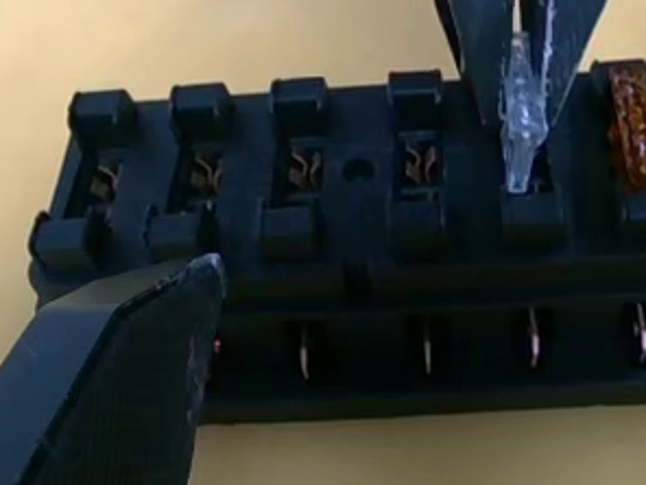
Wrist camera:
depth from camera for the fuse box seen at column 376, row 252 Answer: 112 millimetres or so.
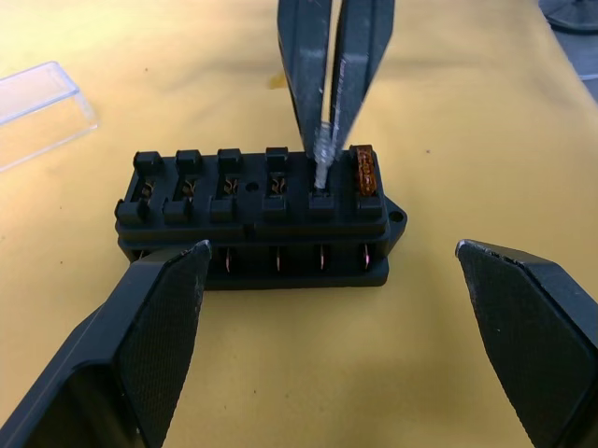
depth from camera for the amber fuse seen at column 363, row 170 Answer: 120 millimetres or so.
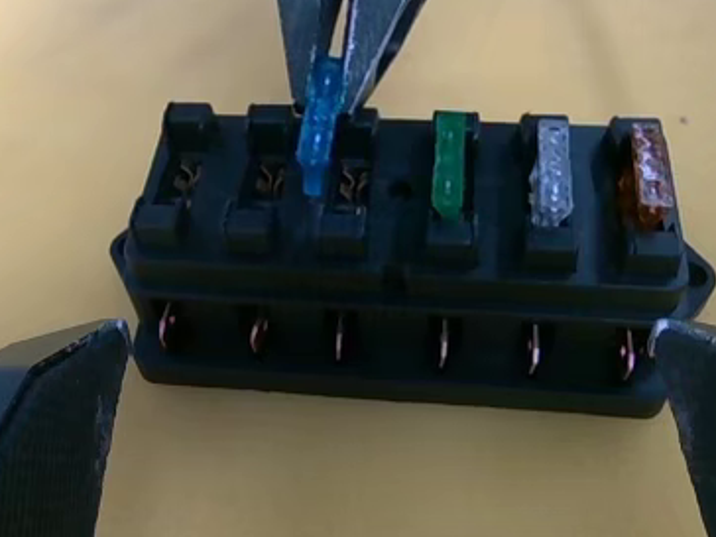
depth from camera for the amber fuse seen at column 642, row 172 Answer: 120 millimetres or so.
